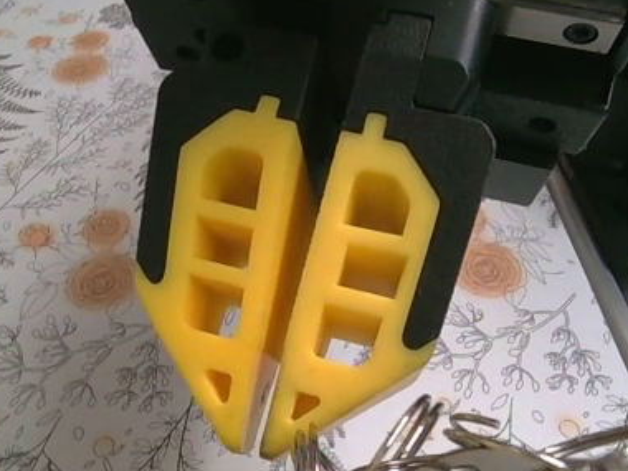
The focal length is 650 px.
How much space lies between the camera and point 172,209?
0.384 ft

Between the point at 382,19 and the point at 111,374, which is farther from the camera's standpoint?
the point at 111,374

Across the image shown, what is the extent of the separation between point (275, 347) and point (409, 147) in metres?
0.045

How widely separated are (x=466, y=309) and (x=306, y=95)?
231 millimetres

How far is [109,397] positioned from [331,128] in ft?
0.667

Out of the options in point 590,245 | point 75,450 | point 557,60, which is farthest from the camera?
point 590,245

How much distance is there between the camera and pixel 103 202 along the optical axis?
38.0cm

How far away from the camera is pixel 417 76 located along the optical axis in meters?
0.110

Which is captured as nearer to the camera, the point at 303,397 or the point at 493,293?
the point at 303,397

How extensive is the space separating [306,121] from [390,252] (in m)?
0.029

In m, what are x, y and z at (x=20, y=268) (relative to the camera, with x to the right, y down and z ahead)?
(-0.158, 0.018, 0.343)

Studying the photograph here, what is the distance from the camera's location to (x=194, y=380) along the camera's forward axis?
0.382ft

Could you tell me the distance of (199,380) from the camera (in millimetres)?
116

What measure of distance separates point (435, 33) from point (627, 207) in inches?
11.76

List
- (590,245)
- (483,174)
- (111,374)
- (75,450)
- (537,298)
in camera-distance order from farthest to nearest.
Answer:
(590,245) > (537,298) > (111,374) > (75,450) > (483,174)

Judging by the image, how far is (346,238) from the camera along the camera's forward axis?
110 mm

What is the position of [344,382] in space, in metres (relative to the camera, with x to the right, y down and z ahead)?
(0.005, 0.026, 0.111)

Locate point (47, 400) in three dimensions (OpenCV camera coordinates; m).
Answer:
(-0.122, 0.075, 0.285)

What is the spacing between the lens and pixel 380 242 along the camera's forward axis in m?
0.110

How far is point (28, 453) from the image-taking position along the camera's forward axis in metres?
0.267

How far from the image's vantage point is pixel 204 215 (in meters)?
0.116

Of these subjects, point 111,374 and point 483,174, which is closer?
point 483,174

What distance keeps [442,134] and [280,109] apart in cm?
2.9
